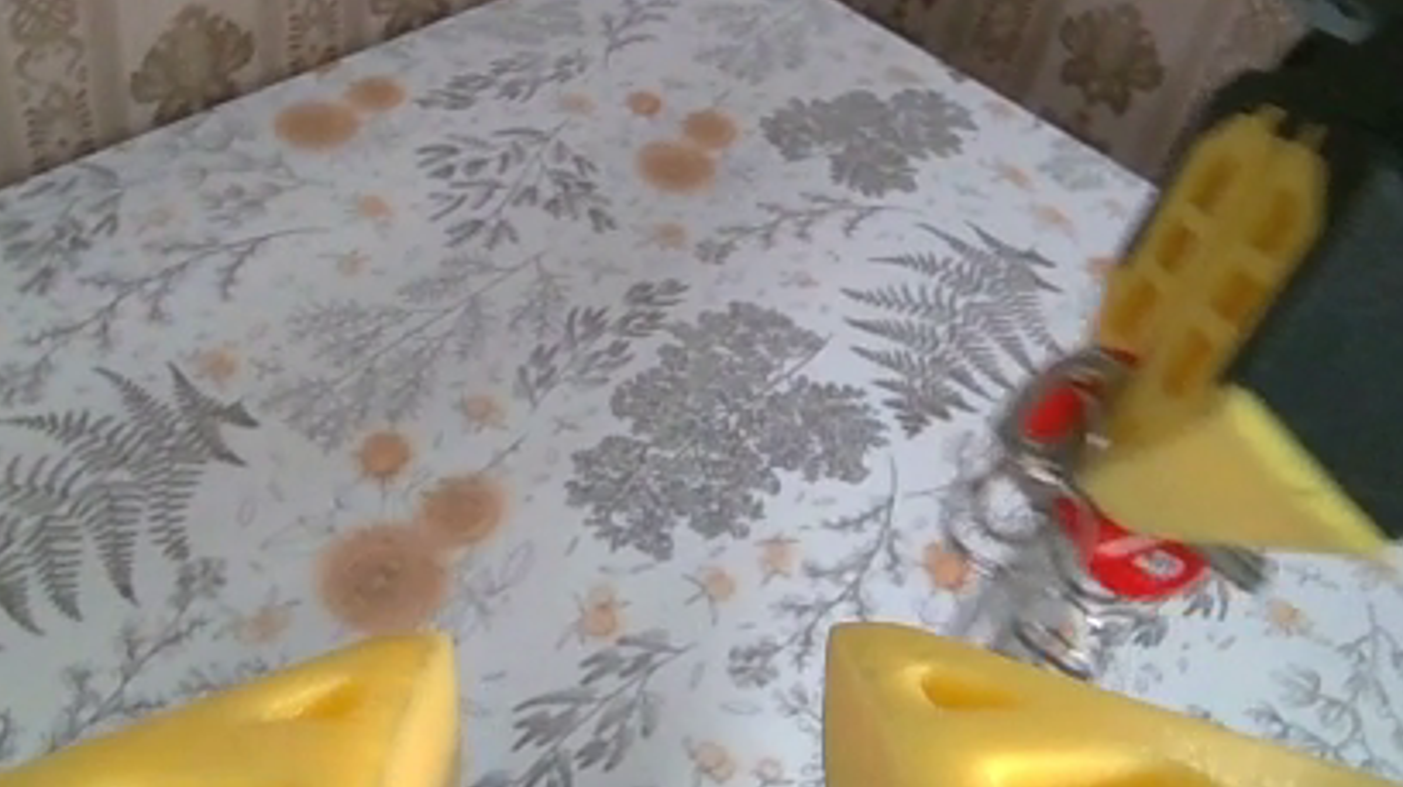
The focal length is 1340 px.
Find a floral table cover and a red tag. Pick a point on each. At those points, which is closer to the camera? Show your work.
Floral table cover: pixel (579, 331), depth ≈ 58.4 cm
Red tag: pixel (1136, 565), depth ≈ 21.8 cm
Comparison: 21.8 < 58.4
Closer to the camera: red tag
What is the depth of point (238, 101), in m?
0.676
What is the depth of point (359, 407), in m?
0.533
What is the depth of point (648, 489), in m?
0.523
